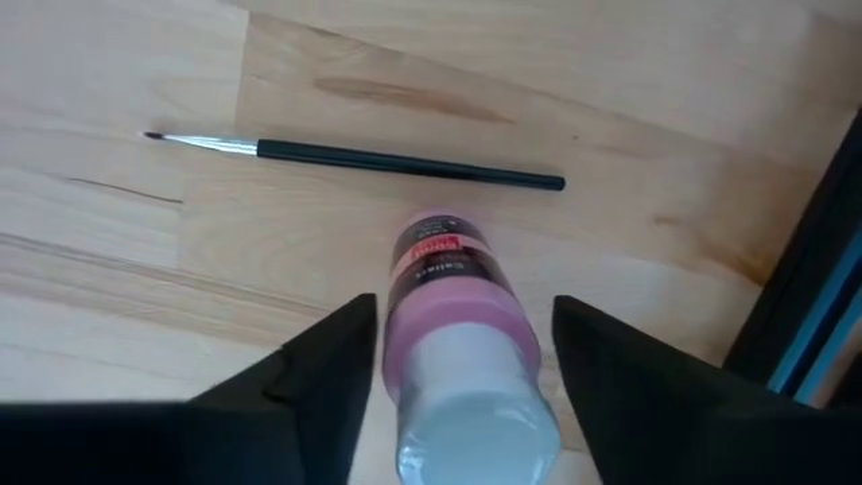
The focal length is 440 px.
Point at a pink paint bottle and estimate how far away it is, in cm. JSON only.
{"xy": [462, 356], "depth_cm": 7.4}
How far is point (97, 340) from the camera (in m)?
0.169
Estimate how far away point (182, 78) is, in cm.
14.1
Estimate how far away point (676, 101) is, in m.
0.149
